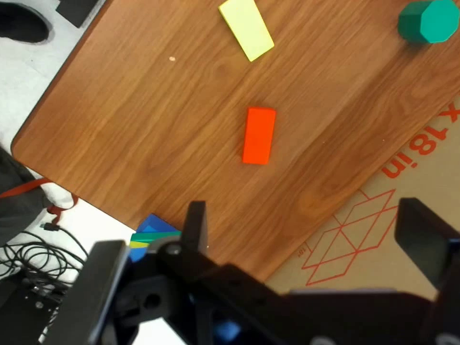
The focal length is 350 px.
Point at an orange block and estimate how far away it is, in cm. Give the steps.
Pixel: (261, 115)
Endpoints: (255, 163), (262, 107)
Size in the image = √((262 - 255)² + (163 - 107)²) = 56 px
Real size ≈ 6.3 cm
Distance = focal length × real size / size in the image = 350 × 6.3 / 56 = 39.4 cm
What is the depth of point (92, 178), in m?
0.39
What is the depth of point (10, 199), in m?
1.04
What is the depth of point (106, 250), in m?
0.11
